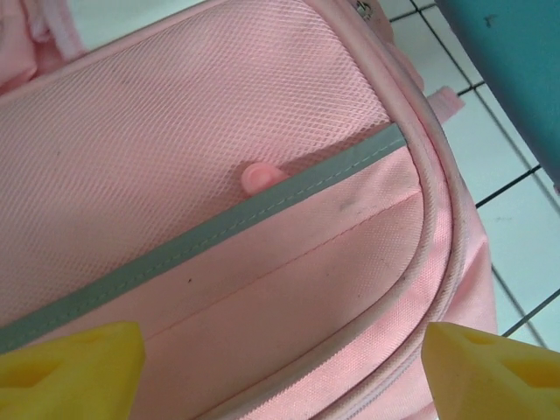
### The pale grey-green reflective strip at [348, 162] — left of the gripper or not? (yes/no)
no

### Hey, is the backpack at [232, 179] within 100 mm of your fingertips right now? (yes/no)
yes

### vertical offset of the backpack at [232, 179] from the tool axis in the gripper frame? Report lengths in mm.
25 mm up

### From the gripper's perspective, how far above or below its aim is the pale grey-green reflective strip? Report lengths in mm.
33 mm up

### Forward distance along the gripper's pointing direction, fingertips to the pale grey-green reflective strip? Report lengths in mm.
51 mm

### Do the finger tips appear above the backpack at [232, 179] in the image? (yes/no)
no

